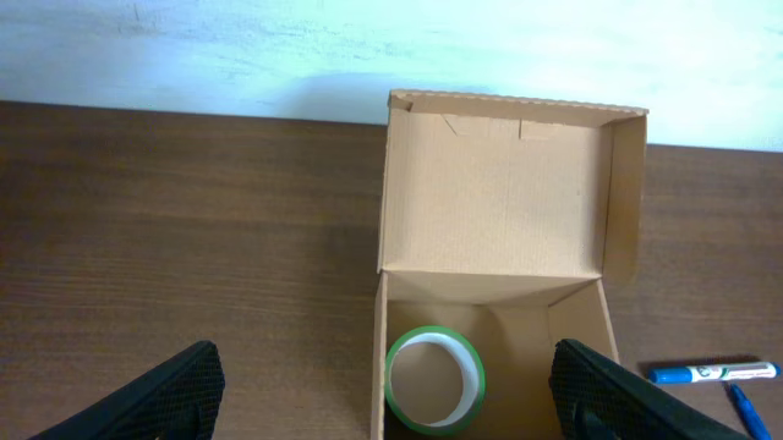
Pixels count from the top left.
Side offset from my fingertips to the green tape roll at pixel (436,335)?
4.0 cm to the right.
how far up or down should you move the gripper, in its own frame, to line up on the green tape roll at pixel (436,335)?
18.2 cm down.
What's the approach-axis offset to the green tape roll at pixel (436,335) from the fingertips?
21.0 cm.
